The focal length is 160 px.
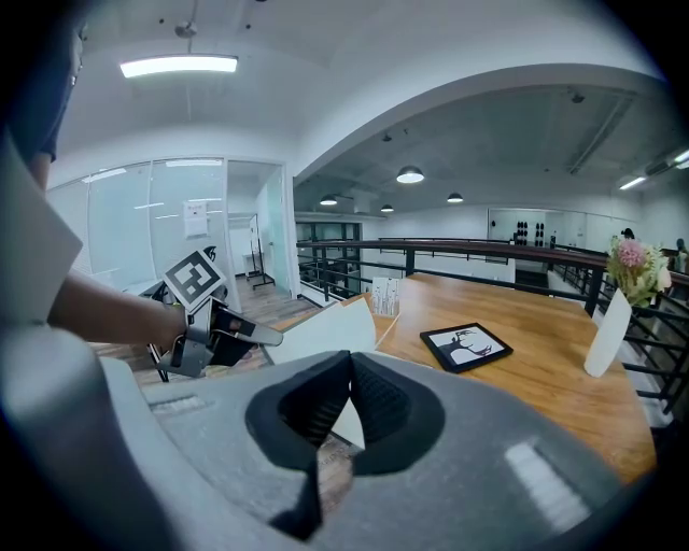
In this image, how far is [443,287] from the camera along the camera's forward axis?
2.556 ft

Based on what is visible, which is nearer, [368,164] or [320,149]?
[320,149]

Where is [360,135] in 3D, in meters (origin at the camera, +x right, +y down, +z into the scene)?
(0.128, -1.456, 1.442)

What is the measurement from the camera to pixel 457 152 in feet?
9.816

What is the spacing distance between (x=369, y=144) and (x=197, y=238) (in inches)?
148.49

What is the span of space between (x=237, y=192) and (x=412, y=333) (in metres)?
4.199

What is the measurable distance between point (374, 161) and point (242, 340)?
4.824 m

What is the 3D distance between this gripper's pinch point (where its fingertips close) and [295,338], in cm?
17.7

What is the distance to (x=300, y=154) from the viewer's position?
2250 mm

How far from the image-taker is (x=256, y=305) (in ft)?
8.592

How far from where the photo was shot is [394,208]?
589.0cm

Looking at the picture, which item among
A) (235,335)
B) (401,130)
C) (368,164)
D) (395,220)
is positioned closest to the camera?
(235,335)

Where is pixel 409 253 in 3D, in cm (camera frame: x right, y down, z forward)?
(50.0, -14.2, 127.0)

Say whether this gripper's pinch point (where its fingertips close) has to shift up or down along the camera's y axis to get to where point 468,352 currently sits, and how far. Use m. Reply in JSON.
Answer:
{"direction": "down", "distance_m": 0.144}

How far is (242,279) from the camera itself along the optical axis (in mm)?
4114

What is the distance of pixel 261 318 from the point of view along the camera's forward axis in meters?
2.173

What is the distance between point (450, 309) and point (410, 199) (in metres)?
5.952

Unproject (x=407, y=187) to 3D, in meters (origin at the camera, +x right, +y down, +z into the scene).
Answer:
(2.110, -2.956, 5.229)

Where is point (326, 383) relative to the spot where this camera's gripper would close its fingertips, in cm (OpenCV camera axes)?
(-0.4, 0.8, -3.0)

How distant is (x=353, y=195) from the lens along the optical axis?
5.299 meters

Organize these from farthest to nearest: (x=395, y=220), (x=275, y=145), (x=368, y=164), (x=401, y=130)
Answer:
(x=395, y=220) → (x=368, y=164) → (x=401, y=130) → (x=275, y=145)

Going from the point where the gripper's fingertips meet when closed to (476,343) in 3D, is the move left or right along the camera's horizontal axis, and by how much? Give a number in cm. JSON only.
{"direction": "right", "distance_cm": 34.0}

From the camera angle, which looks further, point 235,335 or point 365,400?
point 235,335

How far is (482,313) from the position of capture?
0.488 meters

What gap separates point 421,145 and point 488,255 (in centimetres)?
363.3

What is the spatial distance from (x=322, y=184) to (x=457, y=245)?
5.024 meters

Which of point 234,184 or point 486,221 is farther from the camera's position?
point 486,221
